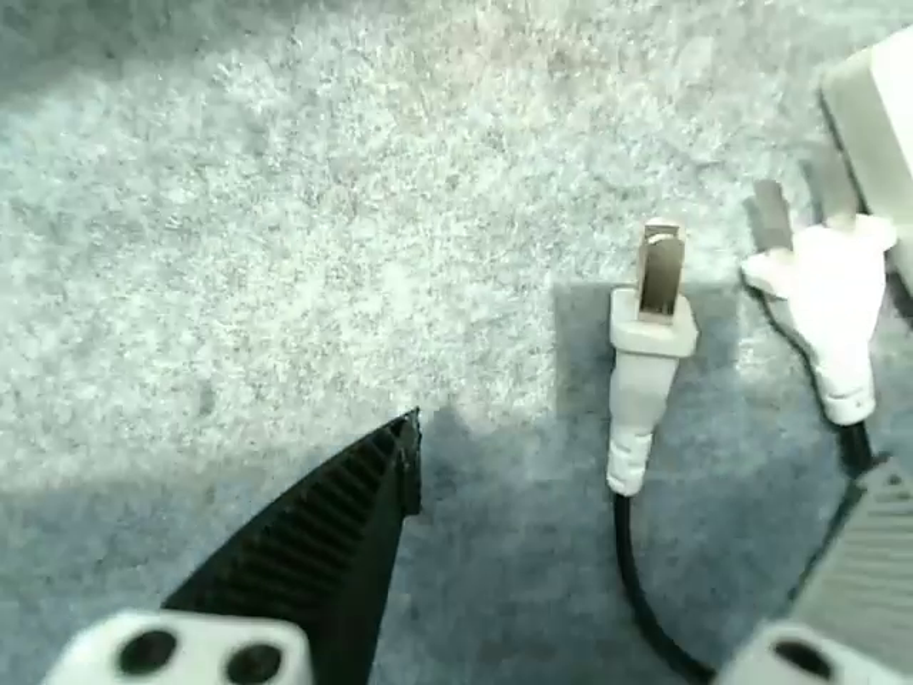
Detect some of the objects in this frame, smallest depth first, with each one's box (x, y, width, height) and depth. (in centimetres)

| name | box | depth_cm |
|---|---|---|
| white power strip | [822, 27, 91, 267] | 10.8 |
| white power plug | [742, 181, 154, 244] | 11.2 |
| white power plug | [606, 220, 92, 277] | 12.5 |

